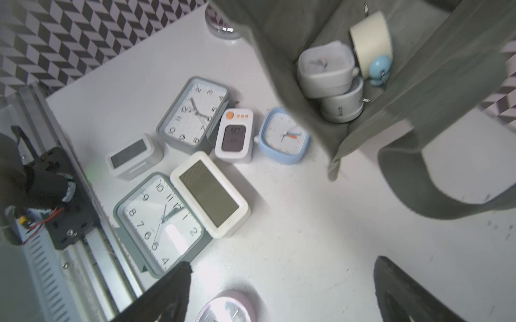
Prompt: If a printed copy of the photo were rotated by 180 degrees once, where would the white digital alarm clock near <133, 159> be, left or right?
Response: Right.

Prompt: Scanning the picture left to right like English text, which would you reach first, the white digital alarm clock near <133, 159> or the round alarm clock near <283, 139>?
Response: The white digital alarm clock.

